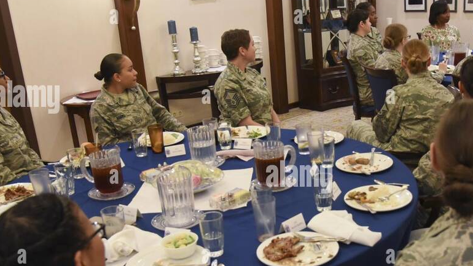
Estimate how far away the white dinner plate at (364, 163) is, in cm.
248.4
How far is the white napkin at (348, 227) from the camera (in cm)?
187.1
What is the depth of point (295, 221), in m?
1.939
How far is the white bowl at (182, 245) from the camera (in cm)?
173.0
